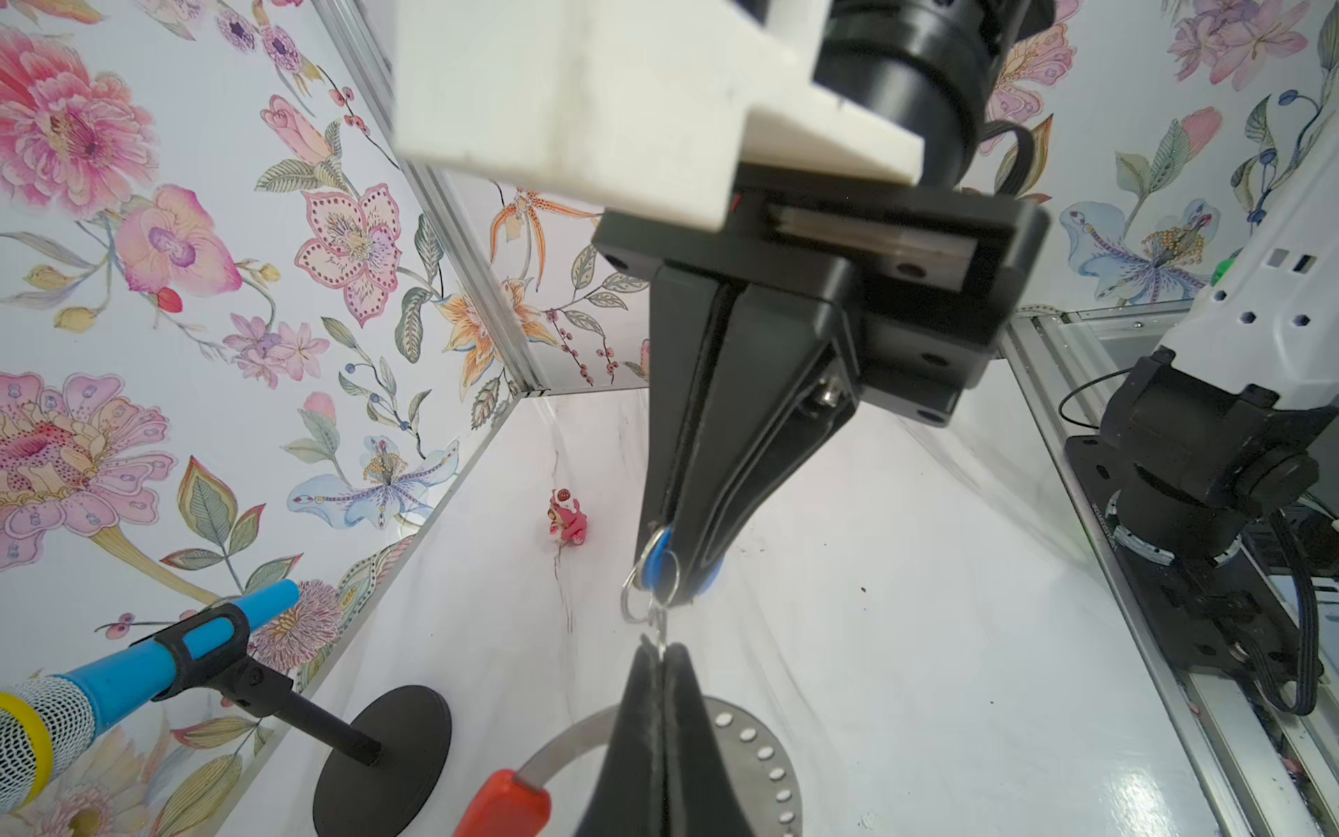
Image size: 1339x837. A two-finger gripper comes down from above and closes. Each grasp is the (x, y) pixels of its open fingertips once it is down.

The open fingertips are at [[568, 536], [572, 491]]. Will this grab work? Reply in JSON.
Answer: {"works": true}

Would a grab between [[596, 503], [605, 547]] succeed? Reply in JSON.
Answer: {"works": false, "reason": "misses"}

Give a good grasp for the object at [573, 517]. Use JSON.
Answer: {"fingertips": [[540, 525], [591, 507]]}

